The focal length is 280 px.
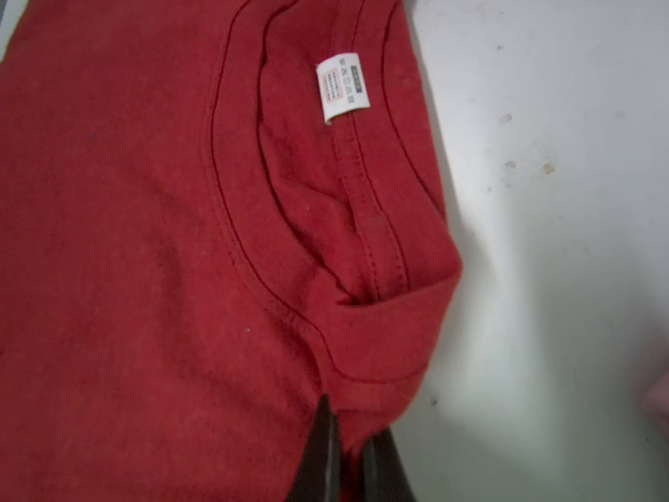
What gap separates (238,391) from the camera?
0.095 metres

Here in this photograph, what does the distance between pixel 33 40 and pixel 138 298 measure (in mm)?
155

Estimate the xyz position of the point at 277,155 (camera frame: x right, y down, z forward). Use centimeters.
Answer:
(-2.2, -3.5, 11.1)

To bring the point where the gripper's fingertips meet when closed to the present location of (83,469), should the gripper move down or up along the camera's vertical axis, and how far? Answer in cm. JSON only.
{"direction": "down", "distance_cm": 1.8}

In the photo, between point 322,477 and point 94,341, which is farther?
point 94,341

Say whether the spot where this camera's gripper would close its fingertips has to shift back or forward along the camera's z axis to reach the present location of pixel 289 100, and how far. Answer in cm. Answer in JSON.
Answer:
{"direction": "forward", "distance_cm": 1.9}

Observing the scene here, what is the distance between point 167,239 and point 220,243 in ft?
0.077

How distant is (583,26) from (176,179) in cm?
18.2

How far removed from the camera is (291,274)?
3.93 inches

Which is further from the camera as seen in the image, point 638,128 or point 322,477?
point 638,128

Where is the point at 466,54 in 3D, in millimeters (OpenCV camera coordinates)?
(58, -80, 120)

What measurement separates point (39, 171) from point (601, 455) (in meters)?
0.238

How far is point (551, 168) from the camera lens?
0.103m

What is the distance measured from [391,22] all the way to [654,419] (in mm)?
161

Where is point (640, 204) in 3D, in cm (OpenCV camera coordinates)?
(10.8, -1.5, 9.5)

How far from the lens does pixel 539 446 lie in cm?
8.5

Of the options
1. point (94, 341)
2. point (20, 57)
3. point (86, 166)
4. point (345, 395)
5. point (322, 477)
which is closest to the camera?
point (322, 477)

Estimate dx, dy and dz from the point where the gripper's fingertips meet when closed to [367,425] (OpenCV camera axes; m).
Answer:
(0.005, -0.006, -0.019)

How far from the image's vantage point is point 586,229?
0.317 ft

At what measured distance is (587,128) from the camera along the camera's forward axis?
105mm

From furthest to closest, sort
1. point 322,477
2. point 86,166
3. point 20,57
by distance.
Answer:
point 20,57
point 86,166
point 322,477

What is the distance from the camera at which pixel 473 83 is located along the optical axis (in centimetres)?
11.6

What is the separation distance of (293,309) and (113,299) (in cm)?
7.1

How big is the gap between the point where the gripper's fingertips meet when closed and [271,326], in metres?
0.036

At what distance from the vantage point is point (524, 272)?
9.7 cm

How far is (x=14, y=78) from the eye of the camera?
0.148m

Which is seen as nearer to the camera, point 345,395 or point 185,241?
point 345,395
